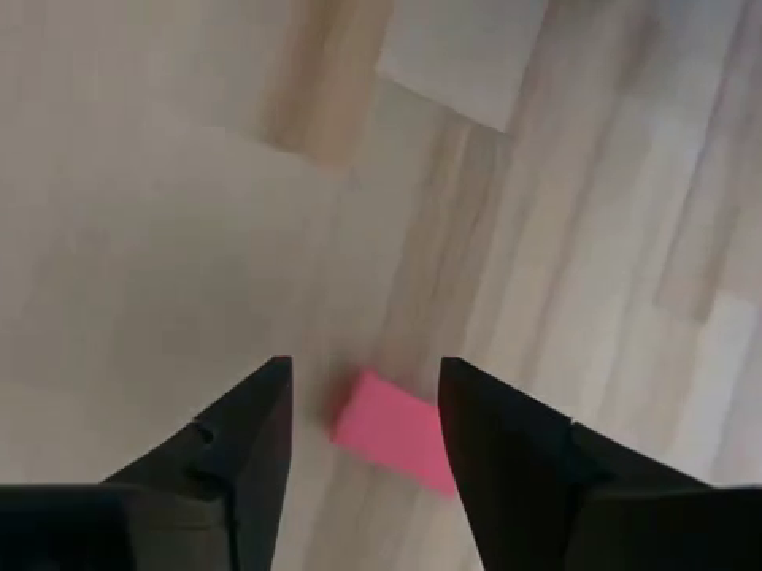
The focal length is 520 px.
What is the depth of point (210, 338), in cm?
11.9
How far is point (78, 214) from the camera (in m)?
0.107
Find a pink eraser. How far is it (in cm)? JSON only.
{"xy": [388, 430], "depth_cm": 13.5}
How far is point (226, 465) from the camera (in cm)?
6.2
